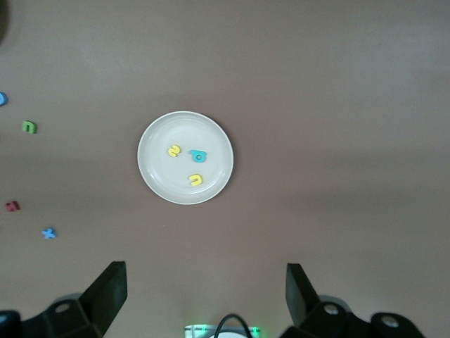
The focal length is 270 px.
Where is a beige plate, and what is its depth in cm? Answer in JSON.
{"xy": [185, 157], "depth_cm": 58.2}
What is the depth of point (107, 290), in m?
0.125
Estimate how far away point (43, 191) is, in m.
0.624
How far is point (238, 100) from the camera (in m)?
0.553
